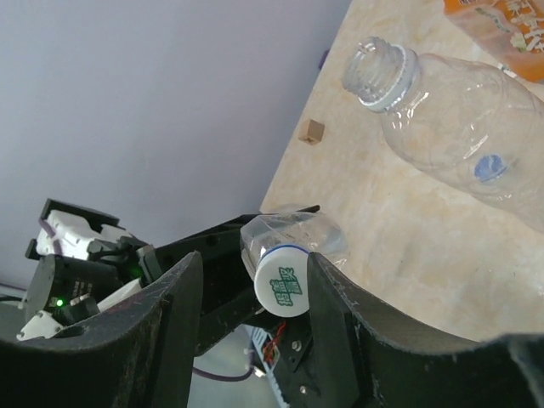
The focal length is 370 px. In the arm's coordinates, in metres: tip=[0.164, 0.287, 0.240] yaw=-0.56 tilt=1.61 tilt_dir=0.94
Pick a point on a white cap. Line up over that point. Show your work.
White cap: at (281, 272)
Where the gripper would land: (294, 271)
Error right in the image ≈ -0.007 m
Error up in the image ≈ 0.003 m
Image right, in the arm's axes = (cos(yaw), sin(yaw)) = (cos(-0.56), sin(-0.56)) = (0.847, -0.531)
Image up, in the arm's axes = (-sin(yaw), cos(yaw)) = (0.531, 0.847)
Move = error right · image right + error up · image up = -0.007 · (0.847, -0.531) + 0.003 · (0.531, 0.847) = (-0.004, 0.006) m
New position = tip + move = (0.164, 0.287) + (-0.004, 0.006) = (0.160, 0.293) m
Length of the move = √((-0.004)² + 0.006²) = 0.007 m
Lined up before moving (within 0.02 m)? 0.007 < 0.02, so yes
